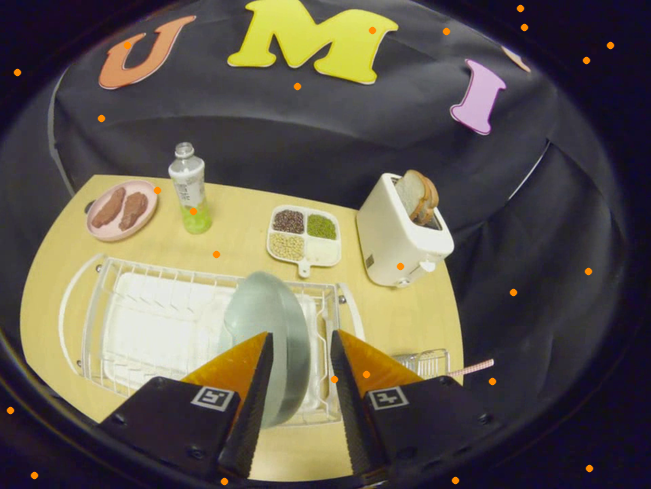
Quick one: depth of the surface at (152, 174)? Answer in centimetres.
49.8 centimeters.
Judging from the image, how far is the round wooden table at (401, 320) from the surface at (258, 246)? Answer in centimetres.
36.7 centimeters.
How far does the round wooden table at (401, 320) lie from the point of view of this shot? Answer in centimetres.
44.3 centimeters.
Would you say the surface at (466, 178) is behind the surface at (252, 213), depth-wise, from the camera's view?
Yes.
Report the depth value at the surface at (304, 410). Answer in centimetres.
25.1 centimeters.
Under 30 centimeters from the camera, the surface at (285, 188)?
No.
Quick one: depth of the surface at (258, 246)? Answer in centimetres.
45.5 centimeters.
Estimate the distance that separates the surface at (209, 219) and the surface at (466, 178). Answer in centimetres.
79.1 centimeters.
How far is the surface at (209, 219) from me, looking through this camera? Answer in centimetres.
42.0 centimeters.
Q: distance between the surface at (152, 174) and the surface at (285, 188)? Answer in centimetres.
45.4 centimeters.
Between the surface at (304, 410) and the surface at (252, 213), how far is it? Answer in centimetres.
50.0 centimeters.
